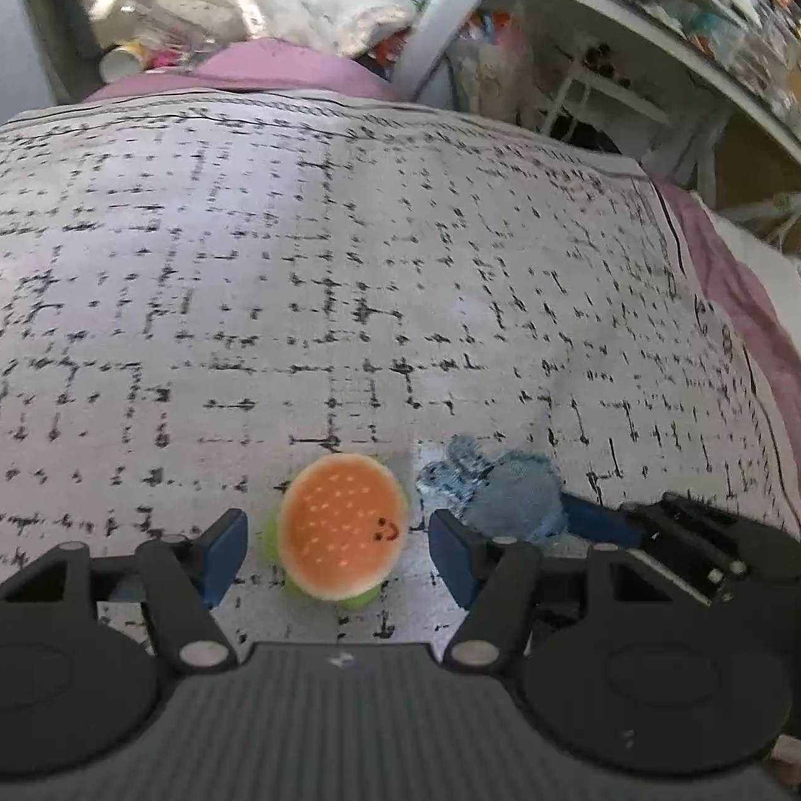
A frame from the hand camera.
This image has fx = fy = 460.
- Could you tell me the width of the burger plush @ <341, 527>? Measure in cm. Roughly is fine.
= 5
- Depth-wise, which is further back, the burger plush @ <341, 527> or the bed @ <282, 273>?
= bed
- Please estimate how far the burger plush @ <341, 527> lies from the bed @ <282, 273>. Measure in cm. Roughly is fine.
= 17
